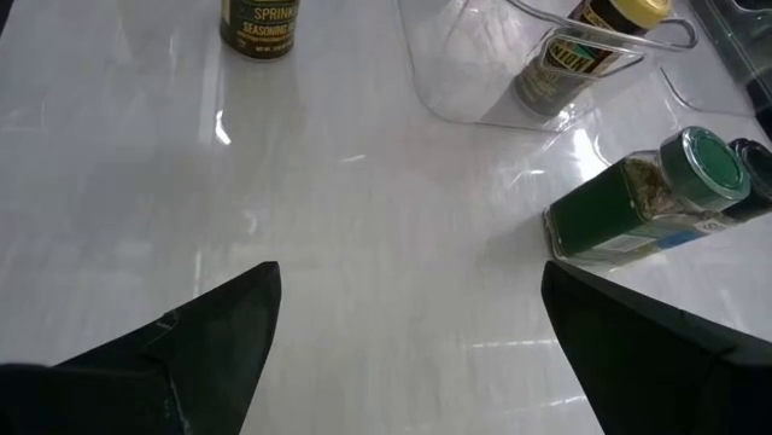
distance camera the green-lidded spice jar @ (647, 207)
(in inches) 8.3 inches
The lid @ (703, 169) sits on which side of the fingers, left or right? right
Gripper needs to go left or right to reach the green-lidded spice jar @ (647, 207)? right
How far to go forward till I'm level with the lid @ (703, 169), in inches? 3.6 inches
